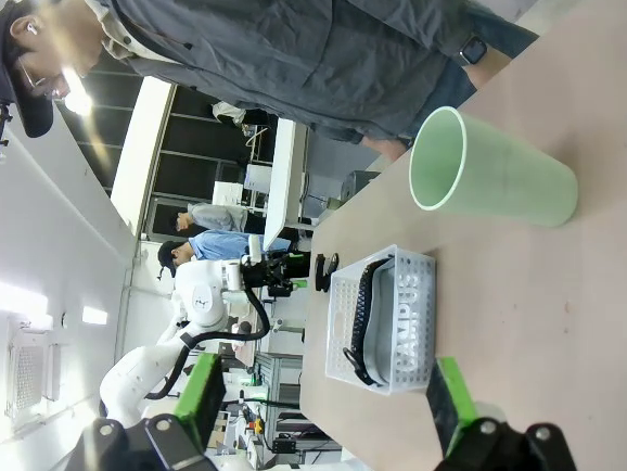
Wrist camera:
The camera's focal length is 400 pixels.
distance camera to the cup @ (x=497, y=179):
29 centimetres
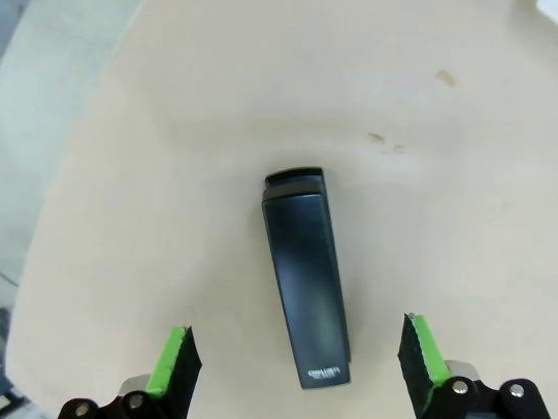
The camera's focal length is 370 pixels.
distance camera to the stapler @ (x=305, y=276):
16 centimetres
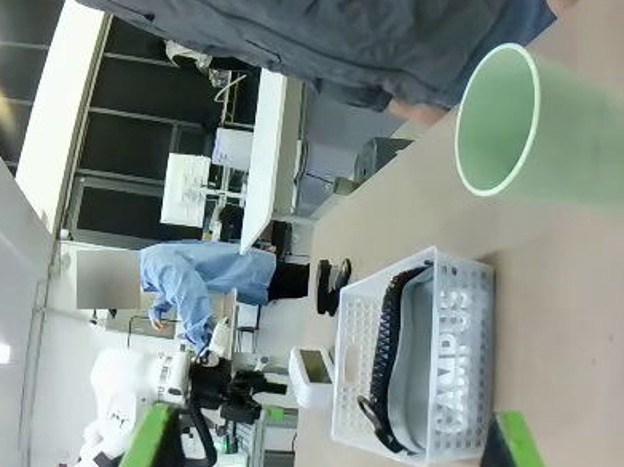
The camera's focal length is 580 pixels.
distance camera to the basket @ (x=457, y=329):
53 centimetres
